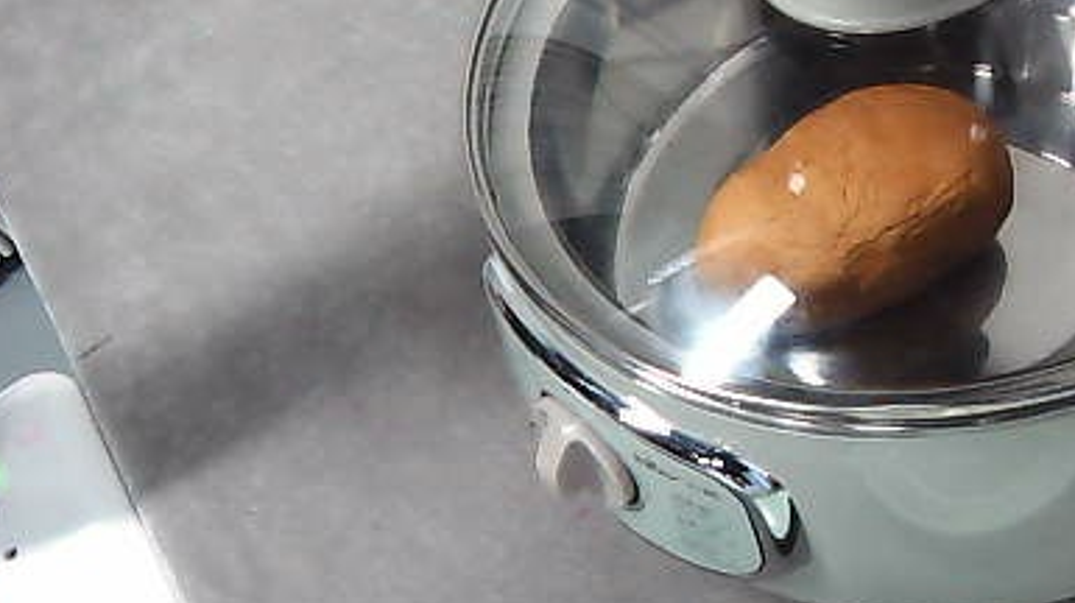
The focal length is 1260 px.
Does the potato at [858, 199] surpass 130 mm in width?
no
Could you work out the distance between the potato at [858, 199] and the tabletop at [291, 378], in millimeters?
Measured point to point, the potato at [858, 199] and the tabletop at [291, 378] are 245 mm apart.
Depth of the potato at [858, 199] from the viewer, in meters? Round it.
The potato at [858, 199] has a depth from the camera of 0.35 m.
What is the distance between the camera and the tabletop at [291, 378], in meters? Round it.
Along the camera's viewing axis, the tabletop at [291, 378] is 0.51 m out.
